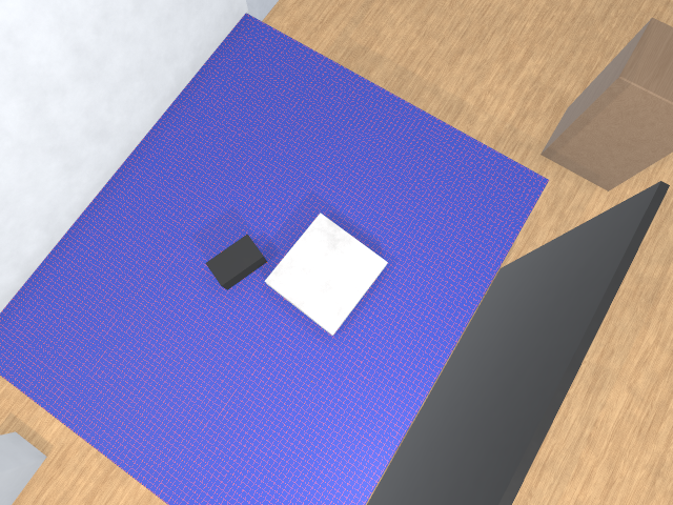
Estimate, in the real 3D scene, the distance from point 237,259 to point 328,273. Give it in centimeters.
22
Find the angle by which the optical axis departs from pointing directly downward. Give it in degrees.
14
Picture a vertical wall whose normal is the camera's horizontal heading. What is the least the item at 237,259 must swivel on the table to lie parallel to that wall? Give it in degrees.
37
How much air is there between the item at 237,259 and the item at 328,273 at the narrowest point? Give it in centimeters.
4
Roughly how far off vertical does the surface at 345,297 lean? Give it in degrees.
90
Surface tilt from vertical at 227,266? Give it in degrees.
90
